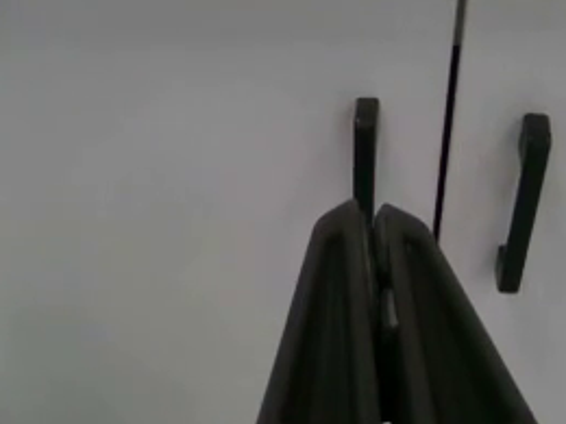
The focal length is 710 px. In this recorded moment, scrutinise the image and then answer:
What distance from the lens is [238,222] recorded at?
0.38 meters

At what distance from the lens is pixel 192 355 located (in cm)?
45.6

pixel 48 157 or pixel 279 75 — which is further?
pixel 48 157

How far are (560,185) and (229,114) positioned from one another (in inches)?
6.22

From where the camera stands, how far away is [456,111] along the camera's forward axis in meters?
0.32

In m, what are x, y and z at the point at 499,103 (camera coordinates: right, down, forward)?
(0.094, -0.047, 0.308)

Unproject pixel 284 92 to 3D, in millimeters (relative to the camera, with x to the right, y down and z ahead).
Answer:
(1, -54, 326)

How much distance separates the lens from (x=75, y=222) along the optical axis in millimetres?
405

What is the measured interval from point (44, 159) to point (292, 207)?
0.435ft

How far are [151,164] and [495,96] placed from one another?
0.17m

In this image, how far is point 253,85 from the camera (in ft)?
1.07

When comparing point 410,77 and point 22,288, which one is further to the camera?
point 22,288

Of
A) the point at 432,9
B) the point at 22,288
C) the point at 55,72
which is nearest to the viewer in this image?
the point at 432,9

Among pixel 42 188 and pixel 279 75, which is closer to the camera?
pixel 279 75

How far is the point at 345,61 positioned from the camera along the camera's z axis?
12.22 inches

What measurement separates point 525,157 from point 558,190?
0.04 m

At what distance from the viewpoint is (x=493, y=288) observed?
1.221ft

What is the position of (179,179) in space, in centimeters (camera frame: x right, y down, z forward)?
(-5.2, -1.6, 37.0)

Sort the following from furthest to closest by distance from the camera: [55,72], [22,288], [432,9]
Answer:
[22,288] → [55,72] → [432,9]

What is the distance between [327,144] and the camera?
0.34 metres

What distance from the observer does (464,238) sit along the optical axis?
35.6 cm

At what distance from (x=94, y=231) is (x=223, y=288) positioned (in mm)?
78

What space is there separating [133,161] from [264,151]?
0.07 metres
